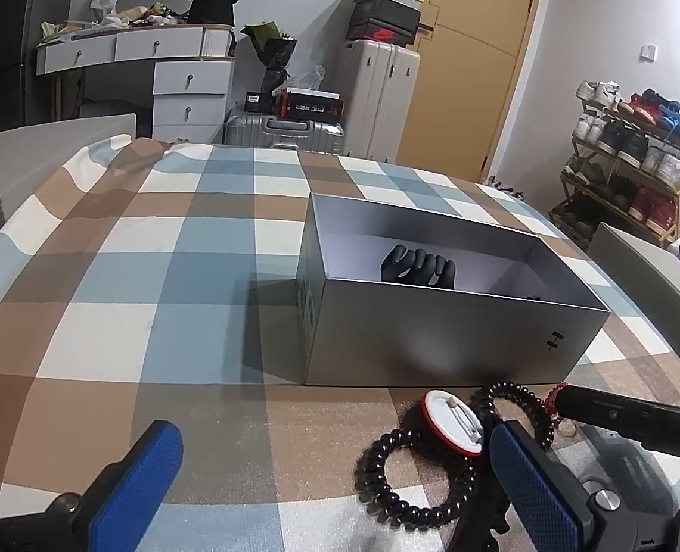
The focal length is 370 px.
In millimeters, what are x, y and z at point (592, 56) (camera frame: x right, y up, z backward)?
(1459, 1355, -1480)

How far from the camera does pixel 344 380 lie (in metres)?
0.179

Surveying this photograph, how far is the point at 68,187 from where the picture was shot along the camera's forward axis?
11.80 inches

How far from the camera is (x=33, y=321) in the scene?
0.168m

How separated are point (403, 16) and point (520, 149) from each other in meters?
1.244

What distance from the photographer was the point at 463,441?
0.492 ft

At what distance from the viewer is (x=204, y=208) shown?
329mm

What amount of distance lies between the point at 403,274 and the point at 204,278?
0.430ft

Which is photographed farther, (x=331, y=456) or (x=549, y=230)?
(x=549, y=230)

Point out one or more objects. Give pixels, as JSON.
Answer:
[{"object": "black coil hair tie", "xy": [413, 481]}]

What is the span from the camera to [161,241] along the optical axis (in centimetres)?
26.8

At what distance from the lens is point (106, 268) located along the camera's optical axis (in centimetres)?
22.6

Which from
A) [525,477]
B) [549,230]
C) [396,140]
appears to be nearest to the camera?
[525,477]

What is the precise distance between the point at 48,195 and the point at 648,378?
0.599 meters

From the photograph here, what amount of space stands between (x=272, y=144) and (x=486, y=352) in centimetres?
136.6

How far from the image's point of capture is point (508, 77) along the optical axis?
205.3 cm

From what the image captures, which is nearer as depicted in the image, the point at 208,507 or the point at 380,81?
the point at 208,507

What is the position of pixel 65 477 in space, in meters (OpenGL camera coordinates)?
(-0.115, -0.079, -0.103)
